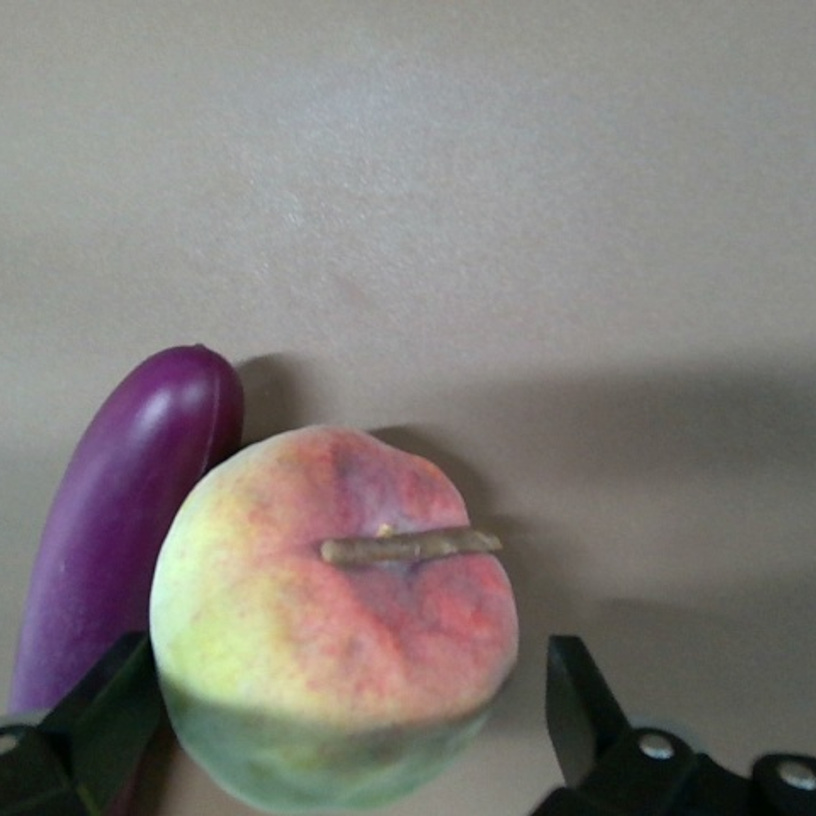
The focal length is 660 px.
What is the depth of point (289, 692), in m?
0.118
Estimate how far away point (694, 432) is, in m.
0.161
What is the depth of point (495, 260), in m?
0.167
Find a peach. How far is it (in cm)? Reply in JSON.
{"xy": [325, 687], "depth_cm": 11.9}
